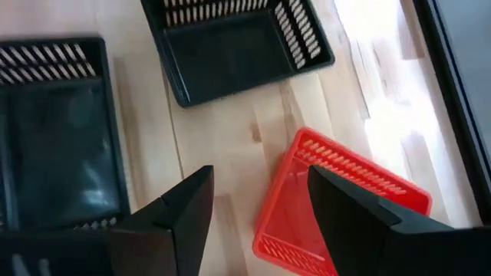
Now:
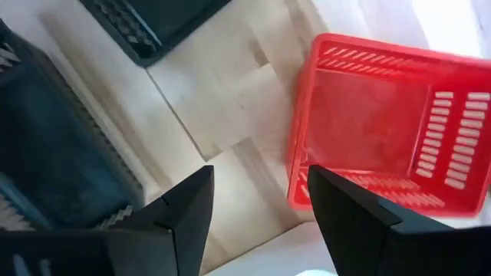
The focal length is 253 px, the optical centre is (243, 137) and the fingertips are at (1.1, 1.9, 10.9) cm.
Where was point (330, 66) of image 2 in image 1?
[304, 157]
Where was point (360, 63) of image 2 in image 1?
[326, 160]
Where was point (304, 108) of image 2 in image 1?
[277, 186]
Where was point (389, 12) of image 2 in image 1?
[350, 135]
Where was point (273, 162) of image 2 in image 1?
[243, 222]
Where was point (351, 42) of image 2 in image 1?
[324, 140]
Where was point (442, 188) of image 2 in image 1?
out of view
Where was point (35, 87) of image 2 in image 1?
[88, 95]
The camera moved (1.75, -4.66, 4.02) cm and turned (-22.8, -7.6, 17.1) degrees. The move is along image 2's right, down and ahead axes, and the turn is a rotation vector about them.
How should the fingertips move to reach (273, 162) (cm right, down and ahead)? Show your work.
Same point in image 1: (243, 222)
Lens distortion: small
With the camera's turn undone = (243, 222) rotated by (22.8, 7.6, -17.1) degrees = (285, 111)
Parallax in y = 111 − 162 = -51 px
Pixels from centre = 111 − 137 = -26 px
Depth = (focal length × move down − pixels from centre × move ahead) / parallax = (253 × (-4.66) − (-26) × 4.02) / (-51) = (-1178.98 − (-104.52)) / (-51) = -1074.46 / (-51) = 21.1 cm
Right of the camera = (x − centre x) × depth / focal length = (273 − 243) × 21.1 / 253 = 2.5 cm
Down from the camera = (y − centre y) × depth / focal length = (162 − 137) × 21.1 / 253 = 2.1 cm
From the fingertips = (right, down, depth) − fingertips = (2.5, 2.1, 21.1) − (1.1, 1.9, 10.9) = (1.4, 0.2, 10.2) cm
Between the fingers? no
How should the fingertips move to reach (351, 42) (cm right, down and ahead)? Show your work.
Same point in image 1: (324, 140)
Lens distortion: small
With the camera's turn undone = (324, 140) rotated by (22.8, 7.6, -17.1) degrees = (354, -2)
Parallax in y = -2 − 42 = -44 px
Pixels from centre = -2 − 137 = -139 px
Depth = (focal length × move down − pixels from centre × move ahead) / parallax = (253 × (-4.66) − (-139) × 4.02) / (-44) = (-1178.98 − (-558.78)) / (-44) = -620.2 / (-44) = 14.1 cm
Right of the camera = (x − centre x) × depth / focal length = (351 − 243) × 14.1 / 253 = 6.0 cm
Down from the camera = (y − centre y) × depth / focal length = (42 − 137) × 14.1 / 253 = -5.3 cm
From the fingertips = (right, down, depth) − fingertips = (6.0, -5.3, 14.1) − (1.1, 1.9, 10.9) = (4.9, -7.2, 3.2) cm
Between the fingers? no
